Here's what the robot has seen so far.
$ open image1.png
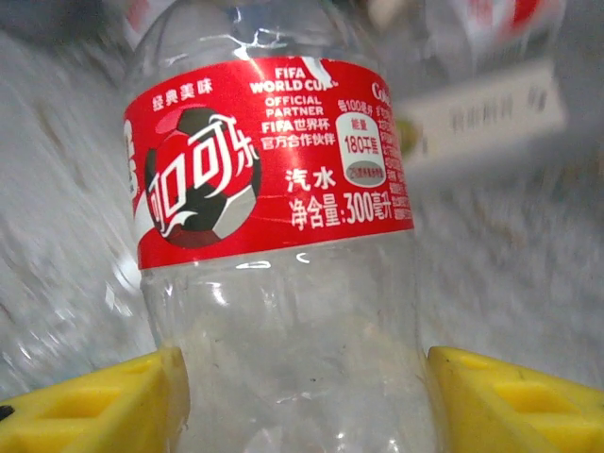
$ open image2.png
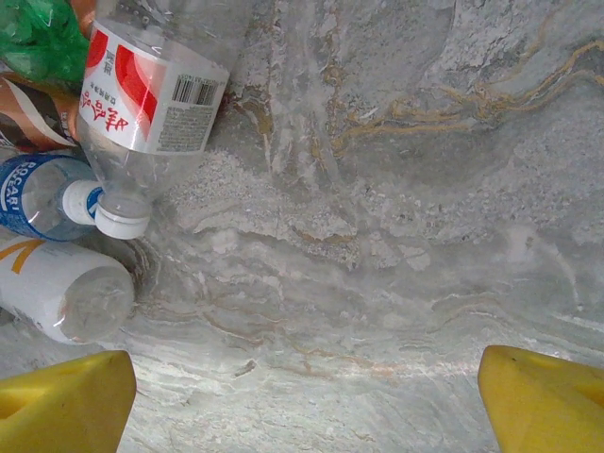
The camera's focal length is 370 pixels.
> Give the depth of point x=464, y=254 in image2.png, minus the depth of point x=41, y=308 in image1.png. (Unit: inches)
-5.9 inches.
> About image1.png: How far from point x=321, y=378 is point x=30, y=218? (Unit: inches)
14.8 inches.
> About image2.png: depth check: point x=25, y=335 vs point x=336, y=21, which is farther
Point x=25, y=335.
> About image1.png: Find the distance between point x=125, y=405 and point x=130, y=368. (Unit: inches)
0.6 inches.
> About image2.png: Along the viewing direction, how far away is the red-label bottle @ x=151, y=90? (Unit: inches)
6.9 inches.
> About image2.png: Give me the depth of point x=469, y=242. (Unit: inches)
6.8 inches.
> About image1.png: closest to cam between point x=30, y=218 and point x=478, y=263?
Point x=478, y=263.
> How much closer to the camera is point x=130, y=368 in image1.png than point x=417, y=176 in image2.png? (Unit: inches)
3.9 inches.
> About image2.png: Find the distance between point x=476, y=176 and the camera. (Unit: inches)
6.5 inches.
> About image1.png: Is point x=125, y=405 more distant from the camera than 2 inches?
Yes.
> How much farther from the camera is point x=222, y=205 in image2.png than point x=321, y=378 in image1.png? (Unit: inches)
6.7 inches.
